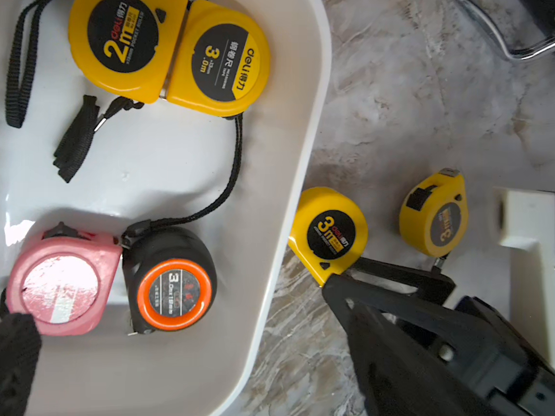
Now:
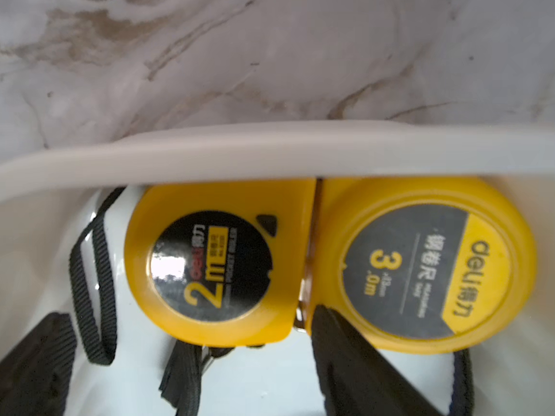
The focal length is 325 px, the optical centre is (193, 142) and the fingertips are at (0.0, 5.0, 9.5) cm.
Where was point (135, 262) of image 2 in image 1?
[78, 17]
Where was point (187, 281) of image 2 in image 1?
[108, 39]
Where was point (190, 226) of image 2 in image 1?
[118, 2]
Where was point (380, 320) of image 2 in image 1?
[205, 88]
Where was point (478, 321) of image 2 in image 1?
[246, 92]
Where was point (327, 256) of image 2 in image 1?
[186, 45]
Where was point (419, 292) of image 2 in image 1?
[224, 73]
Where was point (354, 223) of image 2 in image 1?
[202, 28]
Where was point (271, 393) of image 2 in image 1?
[130, 173]
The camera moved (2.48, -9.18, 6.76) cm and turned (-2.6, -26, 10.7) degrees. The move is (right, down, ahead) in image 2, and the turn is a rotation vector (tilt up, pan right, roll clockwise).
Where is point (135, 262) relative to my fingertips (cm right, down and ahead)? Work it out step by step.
In image 1: (78, 17)
Lens distortion: small, but non-square pixels can throw off triangulation
Depth by eye ≈ 9.5 cm
Right of the camera ≈ -1.7 cm
Down from the camera ≈ 3.2 cm
Offset = (right, down, depth) − fingertips = (-1.7, 3.2, 9.5) − (0.0, 5.0, 9.5) = (-1.7, -1.8, 0.0) cm
Between the fingers? maybe
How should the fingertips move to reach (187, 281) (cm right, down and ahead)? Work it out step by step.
In image 1: (108, 39)
Lens distortion: small
With the camera's turn undone = (108, 39) rotated by (2.6, 26, -10.7) degrees = (238, 29)
Shift in y = 29 − 281 = -252 px
Pixels from centre = 29 − 142 = -113 px
Depth = (focal length × move down − pixels from centre × move ahead) ÷ shift = (325 × (-9.18) − (-113) × 6.76) ÷ (-252) = (-2983.5 − (-763.88)) ÷ (-252) = -2219.62 ÷ (-252) = 8.8 cm
Right of the camera ≈ -0.2 cm
Down from the camera ≈ 3.5 cm
Offset = (right, down, depth) − fingertips = (-0.2, 3.5, 8.8) − (0.0, 5.0, 9.5) = (-0.2, -1.5, -0.7) cm
Between the fingers? maybe
